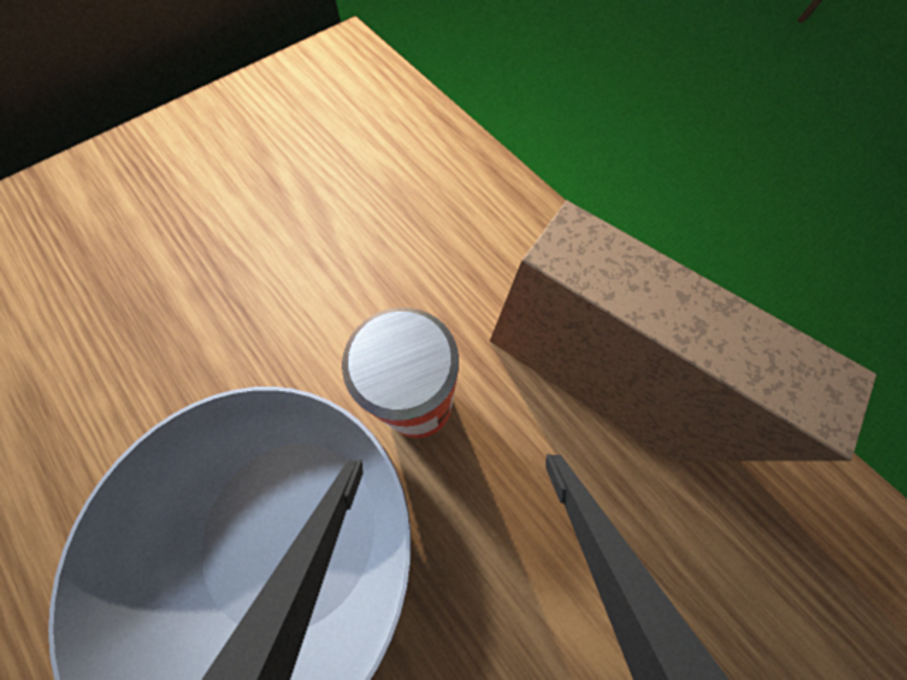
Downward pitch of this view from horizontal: 71°
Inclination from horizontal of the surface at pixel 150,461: 82°
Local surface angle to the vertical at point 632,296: 90°
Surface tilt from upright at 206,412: 5°
